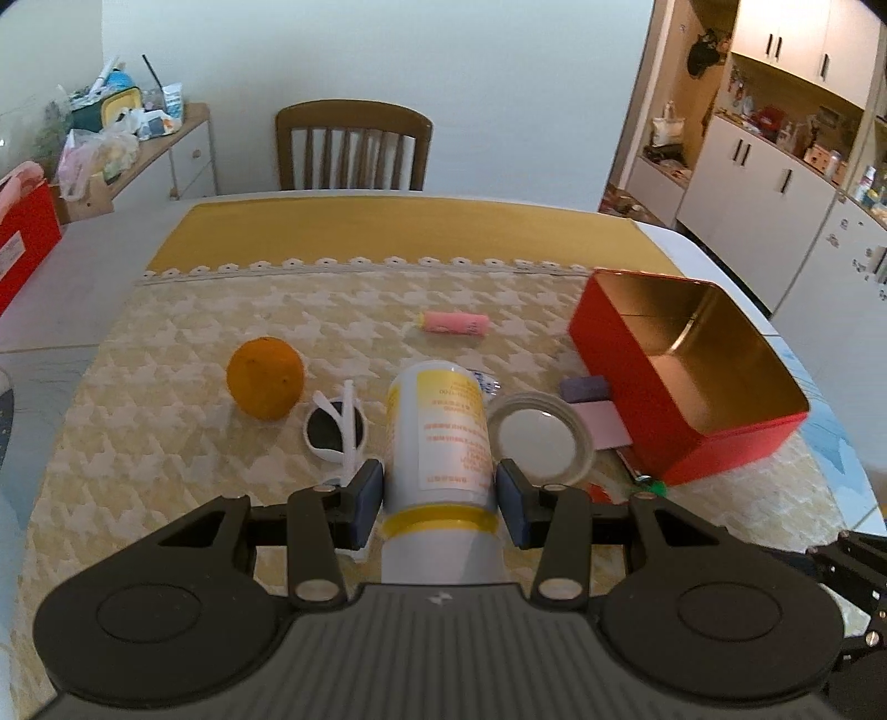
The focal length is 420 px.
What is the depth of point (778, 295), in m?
1.617
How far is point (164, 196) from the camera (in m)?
0.700
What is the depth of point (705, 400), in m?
0.353
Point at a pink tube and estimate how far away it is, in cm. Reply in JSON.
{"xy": [463, 323], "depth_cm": 34.8}
